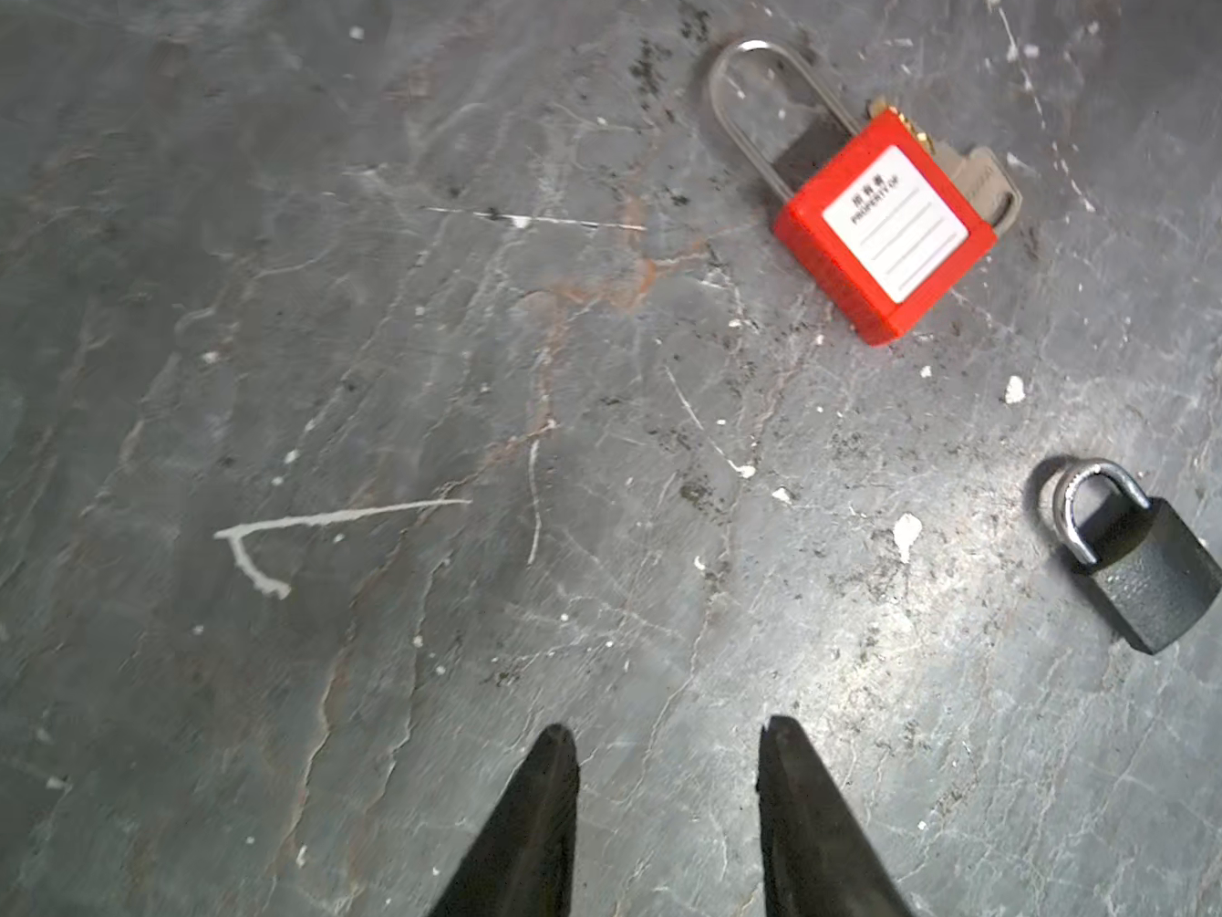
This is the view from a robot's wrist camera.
| the red padlock seen at (880, 227) actual length | 9.3cm |
| the dark padlock seen at (1147, 566) physical width | 3.0cm |
